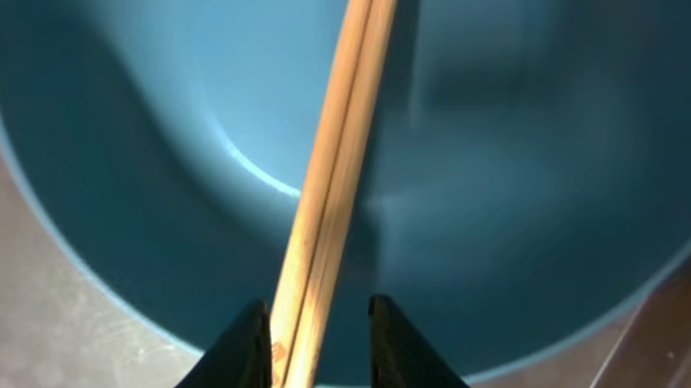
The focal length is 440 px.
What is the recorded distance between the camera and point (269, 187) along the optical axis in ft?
0.53

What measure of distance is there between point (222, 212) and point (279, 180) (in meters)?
0.02

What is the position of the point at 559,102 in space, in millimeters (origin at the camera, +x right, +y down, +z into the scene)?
(70, -30, 149)

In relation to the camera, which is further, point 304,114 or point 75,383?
point 75,383

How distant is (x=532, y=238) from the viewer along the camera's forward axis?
144 millimetres

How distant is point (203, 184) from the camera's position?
16.0cm

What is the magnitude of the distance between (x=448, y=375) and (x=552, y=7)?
0.13 meters

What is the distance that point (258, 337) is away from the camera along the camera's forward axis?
7.6 cm

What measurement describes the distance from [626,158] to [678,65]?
2.8cm

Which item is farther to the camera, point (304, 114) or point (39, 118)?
point (304, 114)

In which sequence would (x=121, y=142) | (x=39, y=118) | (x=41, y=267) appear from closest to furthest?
(x=39, y=118) → (x=121, y=142) → (x=41, y=267)

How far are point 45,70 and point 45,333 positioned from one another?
11.6 cm

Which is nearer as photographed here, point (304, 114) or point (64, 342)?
point (304, 114)

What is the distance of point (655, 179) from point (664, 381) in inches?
3.47

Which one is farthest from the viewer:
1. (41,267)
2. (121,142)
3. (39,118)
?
(41,267)

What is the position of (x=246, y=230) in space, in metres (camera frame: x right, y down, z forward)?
(-0.037, 0.013, 0.161)

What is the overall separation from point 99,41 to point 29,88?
0.03m

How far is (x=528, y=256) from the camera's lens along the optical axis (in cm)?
14.2

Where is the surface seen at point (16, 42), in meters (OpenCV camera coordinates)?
(-0.093, -0.043, 0.114)

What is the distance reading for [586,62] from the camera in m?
0.14

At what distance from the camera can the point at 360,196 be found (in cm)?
16.1

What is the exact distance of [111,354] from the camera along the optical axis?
0.18 meters

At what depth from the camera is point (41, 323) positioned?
17.6cm
